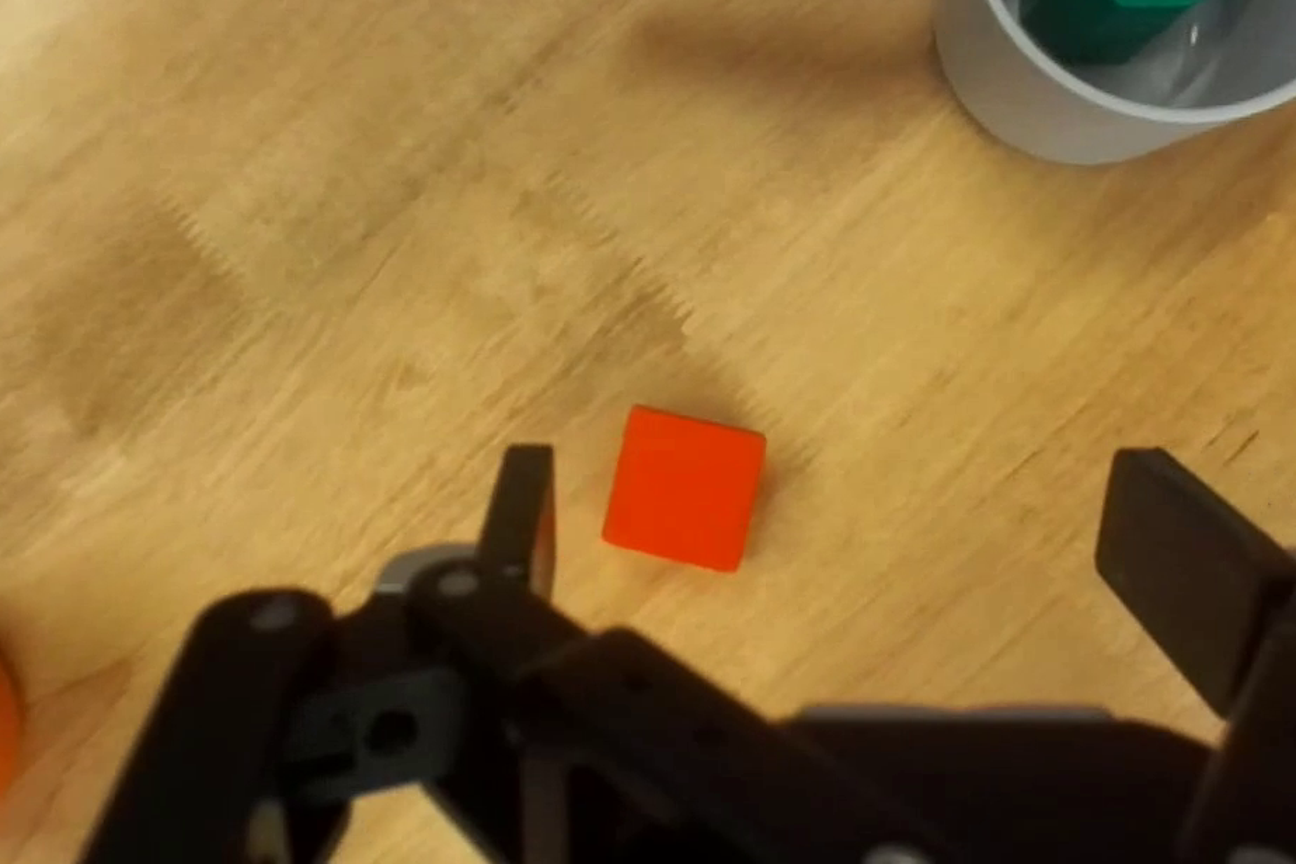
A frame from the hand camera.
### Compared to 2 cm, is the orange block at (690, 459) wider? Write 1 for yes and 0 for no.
1

